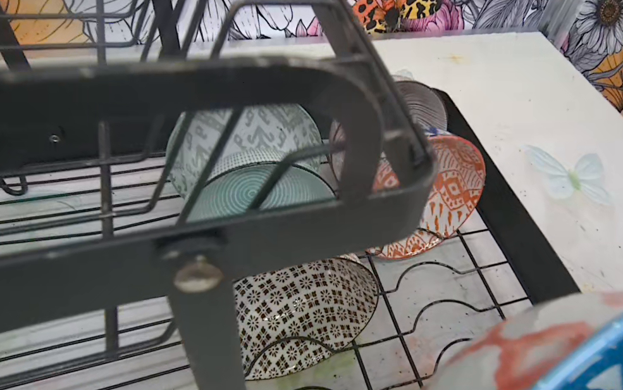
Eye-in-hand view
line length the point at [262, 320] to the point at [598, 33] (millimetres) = 702
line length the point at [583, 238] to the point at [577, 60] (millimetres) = 433
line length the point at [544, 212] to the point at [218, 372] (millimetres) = 429
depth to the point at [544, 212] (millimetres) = 437
